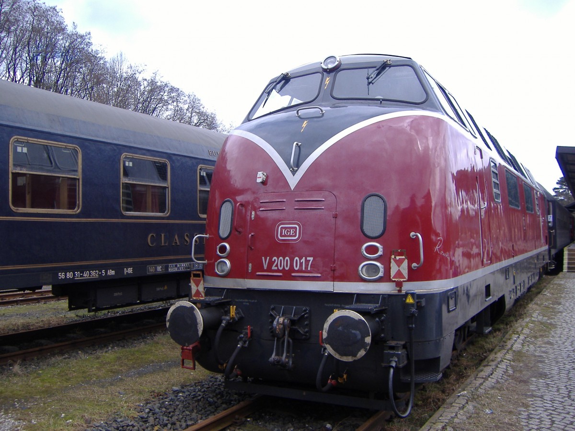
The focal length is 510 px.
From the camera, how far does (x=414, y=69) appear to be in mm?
5492

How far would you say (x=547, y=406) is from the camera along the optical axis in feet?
17.0

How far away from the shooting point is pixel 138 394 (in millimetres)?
5660

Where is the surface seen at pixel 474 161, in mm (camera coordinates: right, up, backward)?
(2170, 627, -5898)

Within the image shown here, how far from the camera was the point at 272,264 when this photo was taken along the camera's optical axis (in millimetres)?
4691

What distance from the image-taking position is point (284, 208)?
15.5 ft

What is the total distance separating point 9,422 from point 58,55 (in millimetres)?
30158

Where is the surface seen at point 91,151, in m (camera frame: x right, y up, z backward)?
(-3.07, 1.01, -7.93)

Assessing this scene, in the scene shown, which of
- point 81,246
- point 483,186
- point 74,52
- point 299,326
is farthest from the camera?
point 74,52

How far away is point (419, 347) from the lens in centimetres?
430

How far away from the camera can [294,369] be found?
4531mm

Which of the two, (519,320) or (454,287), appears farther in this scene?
(519,320)

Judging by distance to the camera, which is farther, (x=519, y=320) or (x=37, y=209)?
(x=519, y=320)

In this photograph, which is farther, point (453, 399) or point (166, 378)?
point (166, 378)

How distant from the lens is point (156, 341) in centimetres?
843

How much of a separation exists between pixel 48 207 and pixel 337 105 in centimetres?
458

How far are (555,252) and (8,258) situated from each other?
1868 cm

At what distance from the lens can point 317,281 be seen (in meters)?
4.47

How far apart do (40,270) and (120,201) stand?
1.73m

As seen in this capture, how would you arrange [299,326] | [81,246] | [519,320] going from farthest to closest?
[519,320], [81,246], [299,326]

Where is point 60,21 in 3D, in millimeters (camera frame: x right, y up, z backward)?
(-13528, 11557, -30250)

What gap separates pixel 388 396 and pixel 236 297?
65.7 inches

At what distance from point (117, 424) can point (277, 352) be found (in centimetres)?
166
